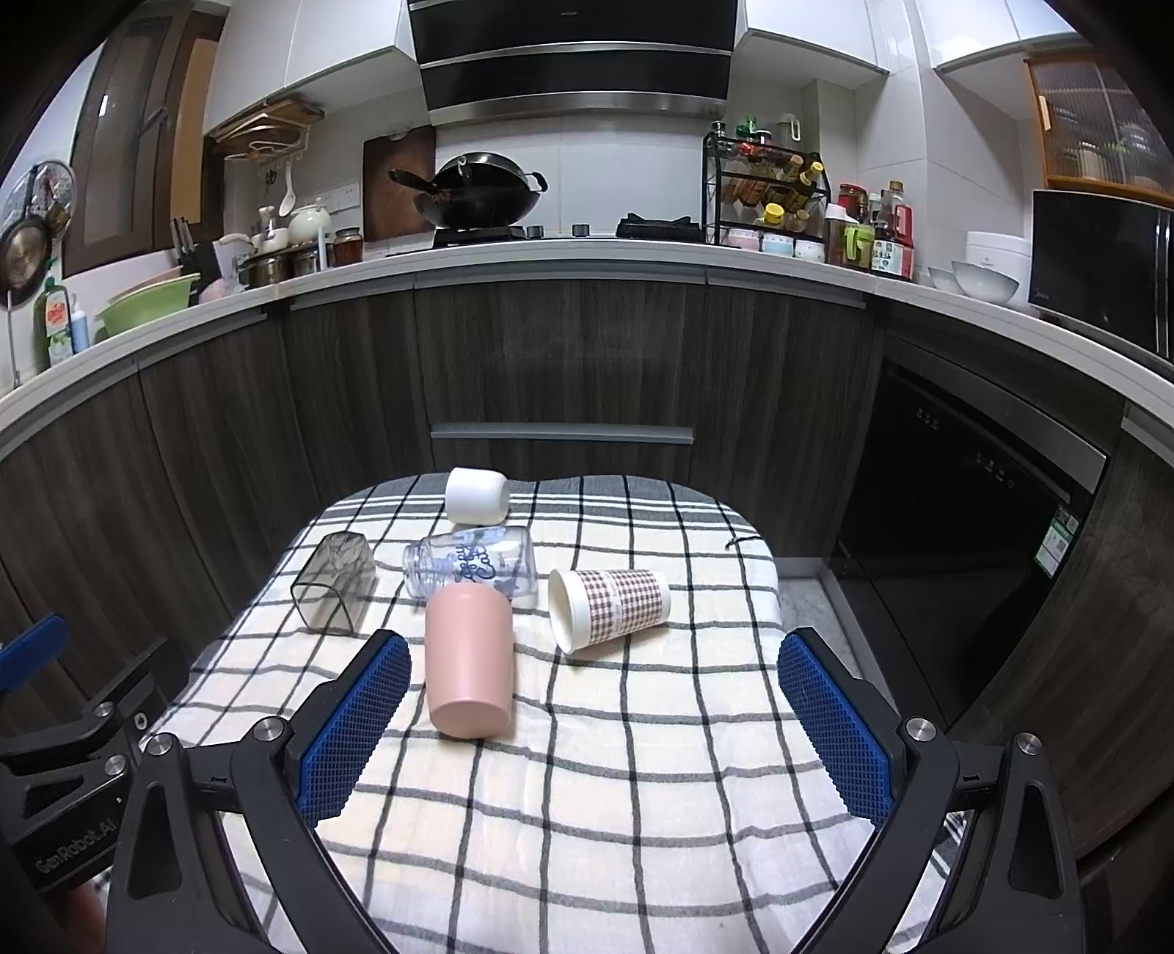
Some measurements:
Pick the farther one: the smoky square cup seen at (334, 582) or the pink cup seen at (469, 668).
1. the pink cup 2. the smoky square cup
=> 2
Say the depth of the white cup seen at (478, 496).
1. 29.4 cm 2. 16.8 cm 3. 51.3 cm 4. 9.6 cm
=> 3
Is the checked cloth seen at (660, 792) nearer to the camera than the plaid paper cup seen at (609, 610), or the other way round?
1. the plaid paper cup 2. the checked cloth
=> 2
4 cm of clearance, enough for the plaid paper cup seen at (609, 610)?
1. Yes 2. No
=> 2
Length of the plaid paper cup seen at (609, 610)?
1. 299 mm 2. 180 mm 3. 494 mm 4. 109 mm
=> 4
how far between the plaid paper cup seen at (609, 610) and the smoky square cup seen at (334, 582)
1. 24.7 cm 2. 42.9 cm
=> 1
